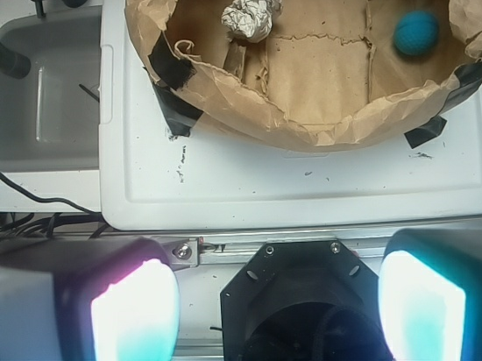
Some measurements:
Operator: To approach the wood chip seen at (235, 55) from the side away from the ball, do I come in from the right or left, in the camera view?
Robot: left
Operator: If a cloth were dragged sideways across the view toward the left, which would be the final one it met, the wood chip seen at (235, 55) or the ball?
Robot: the wood chip
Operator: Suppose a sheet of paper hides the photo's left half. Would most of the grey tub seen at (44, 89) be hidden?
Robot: yes
